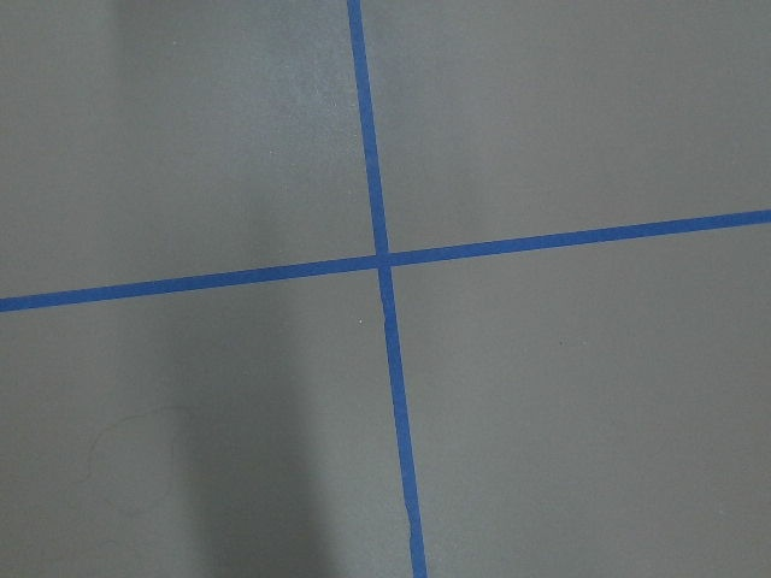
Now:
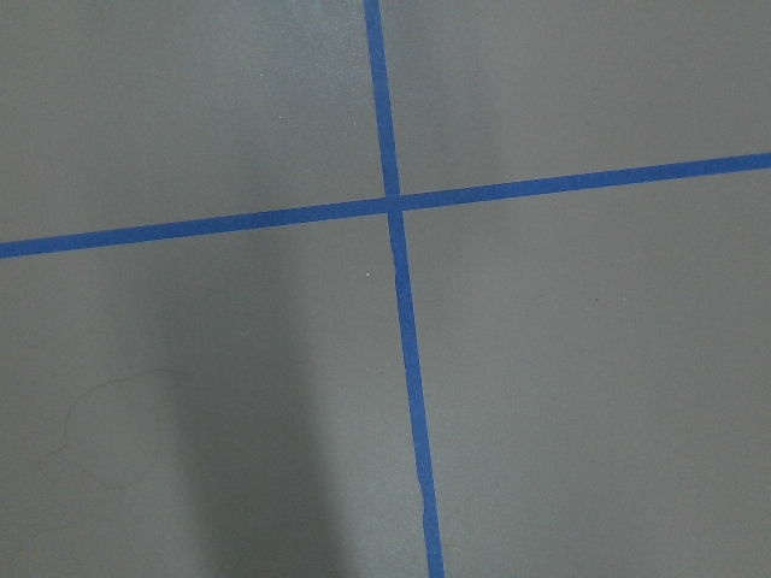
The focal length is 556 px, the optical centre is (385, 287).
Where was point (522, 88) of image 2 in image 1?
[492, 163]
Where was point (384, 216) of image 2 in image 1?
[375, 270]
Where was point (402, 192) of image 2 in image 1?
[391, 250]
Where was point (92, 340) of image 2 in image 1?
[115, 380]
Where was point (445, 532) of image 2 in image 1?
[429, 556]
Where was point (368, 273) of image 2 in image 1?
[360, 321]
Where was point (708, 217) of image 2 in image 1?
[655, 272]
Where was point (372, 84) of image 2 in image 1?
[365, 160]
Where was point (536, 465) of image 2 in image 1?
[511, 493]
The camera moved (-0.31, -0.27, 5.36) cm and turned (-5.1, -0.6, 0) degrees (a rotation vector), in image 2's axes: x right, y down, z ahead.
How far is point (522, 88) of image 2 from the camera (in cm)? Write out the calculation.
In image 1: (492, 163)
Lens distortion: small
Without the rotation = (492, 163) rotated by (5.1, 0.6, 0) degrees = (501, 110)
Parallax in y = 110 − 88 = 22 px
Pixels from centre = 110 − 287 = -177 px
Depth = (focal length × move down − pixels from centre × move ahead) ÷ parallax = (556 × (-0.27) − (-177) × 5.36) ÷ 22 = (-150.12 − (-948.72)) ÷ 22 = 798.6 ÷ 22 = 36.3 cm
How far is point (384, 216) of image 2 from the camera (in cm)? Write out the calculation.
In image 1: (375, 270)
Lens distortion: small
Without the rotation = (375, 270) rotated by (5.1, 0.6, 0) degrees = (381, 220)
Parallax in y = 220 − 216 = 4 px, too small to triangulate
Depth by eye ≈ 36.6 cm
